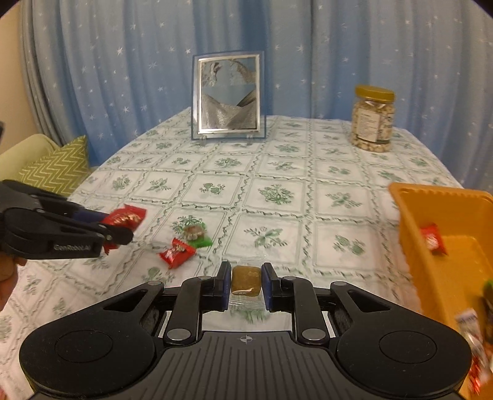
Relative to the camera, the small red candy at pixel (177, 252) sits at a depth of 24.2 cm.
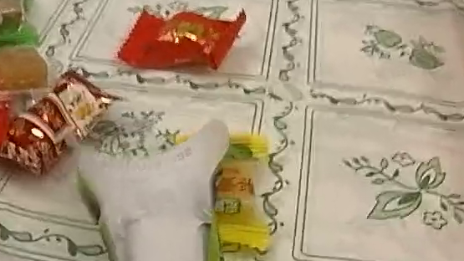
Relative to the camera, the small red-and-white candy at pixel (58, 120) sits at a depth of 21.6 cm.
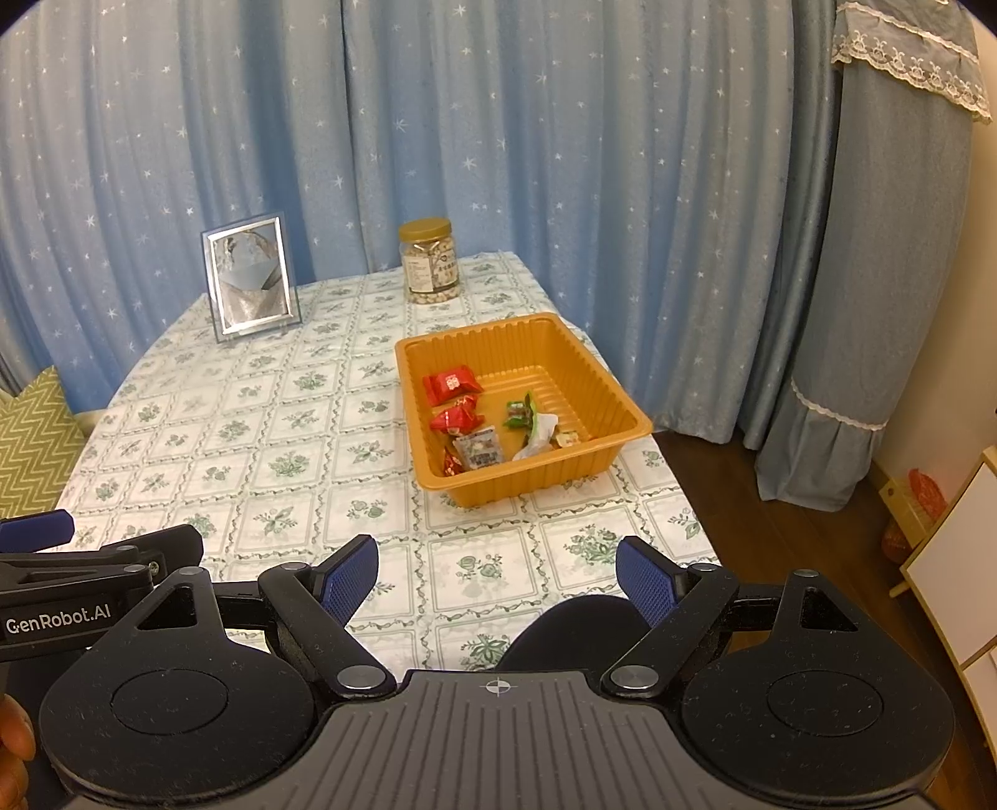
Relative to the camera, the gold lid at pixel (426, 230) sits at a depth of 74.5 cm.
